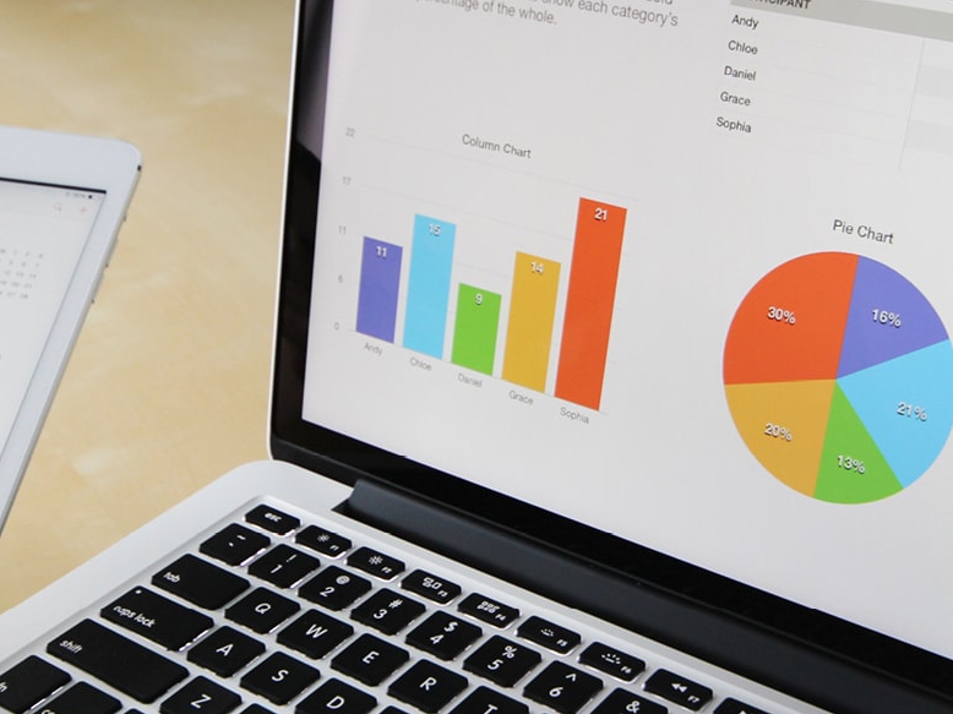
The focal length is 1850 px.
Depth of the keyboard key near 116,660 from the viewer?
That's 532 mm.
